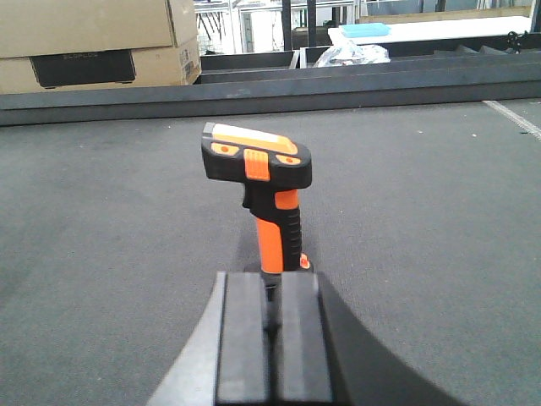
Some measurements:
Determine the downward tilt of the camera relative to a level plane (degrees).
29

